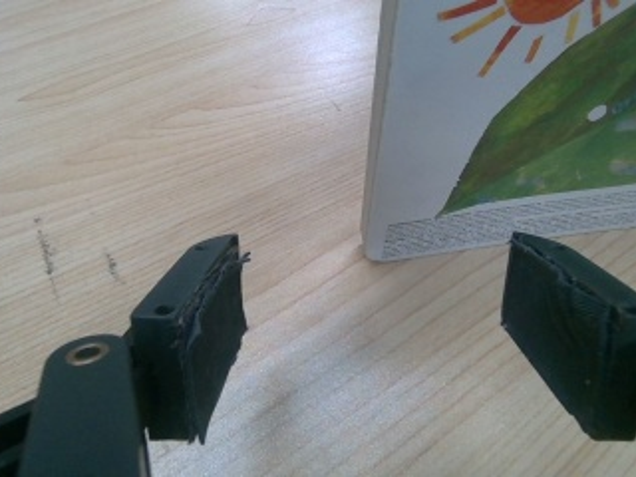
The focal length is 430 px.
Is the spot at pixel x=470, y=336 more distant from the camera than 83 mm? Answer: Yes
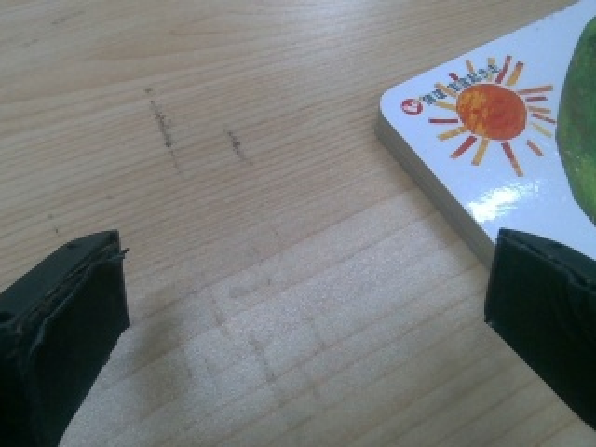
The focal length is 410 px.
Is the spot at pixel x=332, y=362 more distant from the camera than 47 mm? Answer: Yes
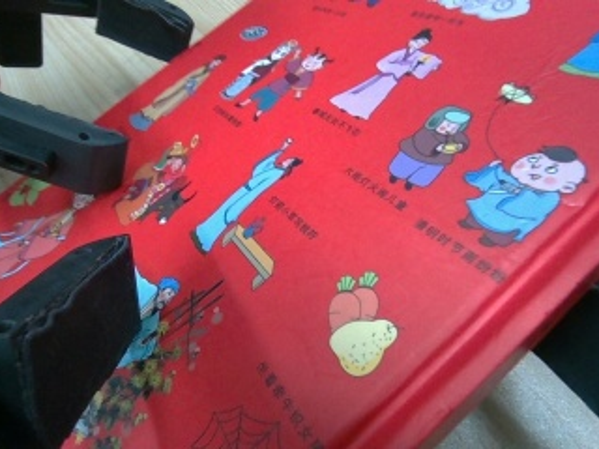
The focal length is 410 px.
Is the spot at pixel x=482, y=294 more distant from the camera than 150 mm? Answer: No
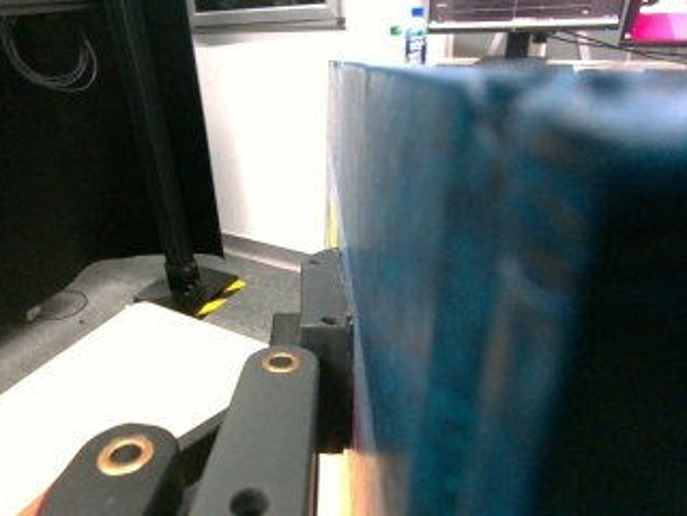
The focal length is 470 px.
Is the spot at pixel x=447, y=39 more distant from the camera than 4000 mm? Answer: No
